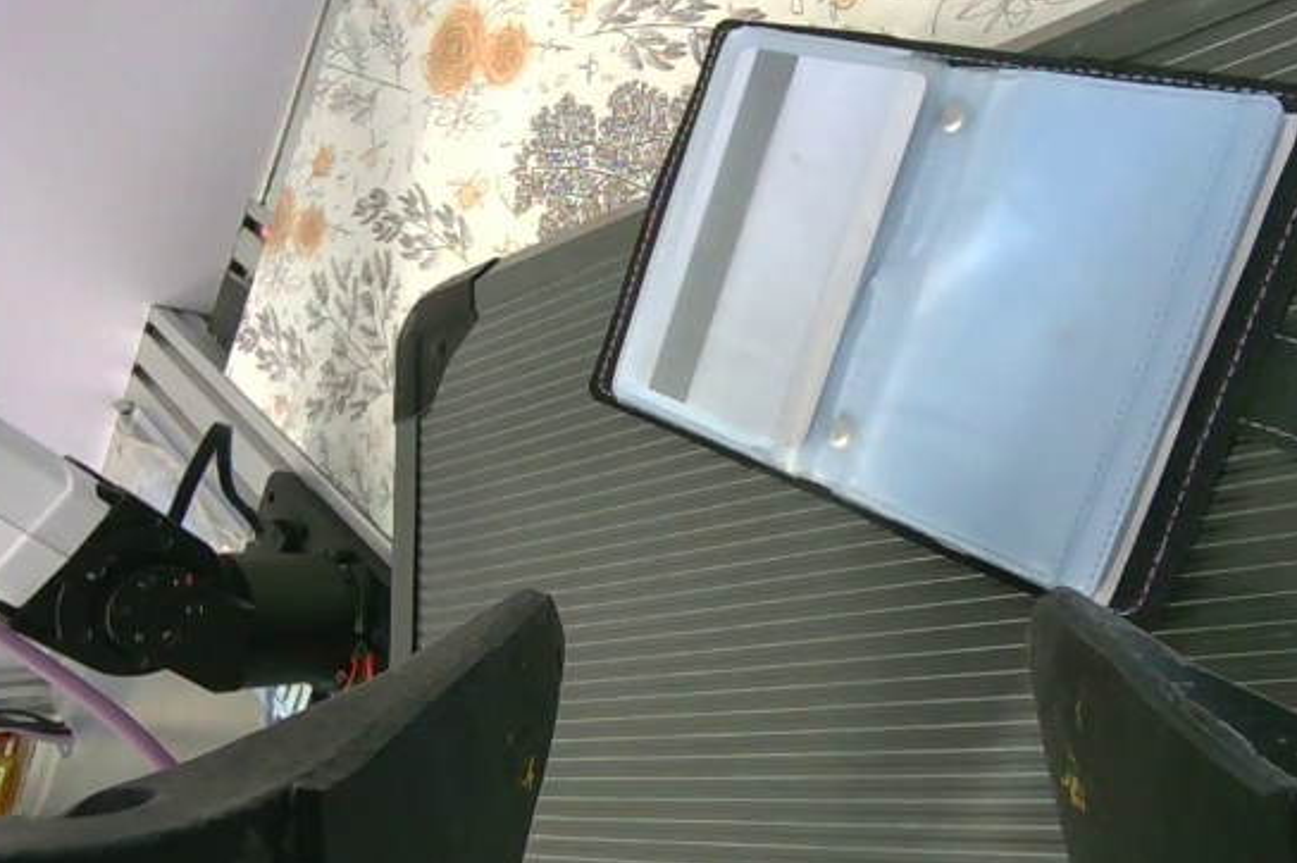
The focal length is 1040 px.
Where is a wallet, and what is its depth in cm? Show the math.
Pixel: (976, 246)
Endpoints: (891, 525), (1041, 60)
Size in pixels = √((1041 − 891)² + (525 − 60)²) = 489 px
True size ≈ 9.9 cm
Distance from the camera = focal length × true size / size in pixels = 1040 × 9.9 / 489 = 21.1 cm
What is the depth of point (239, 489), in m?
0.582
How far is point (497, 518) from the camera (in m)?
0.298
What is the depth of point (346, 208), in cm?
54.6
